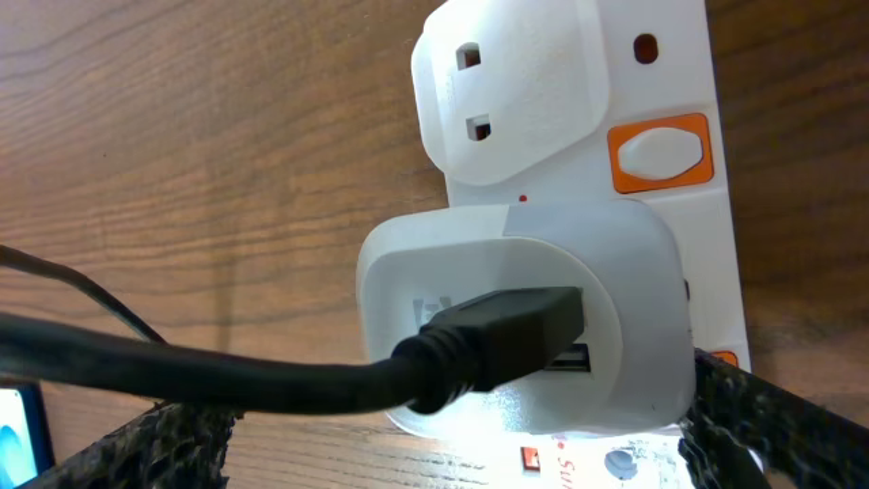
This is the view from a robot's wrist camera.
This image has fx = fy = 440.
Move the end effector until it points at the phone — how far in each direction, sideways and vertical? 10.8 in to the left / 6.9 in down
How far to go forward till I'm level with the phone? About 5.4 in
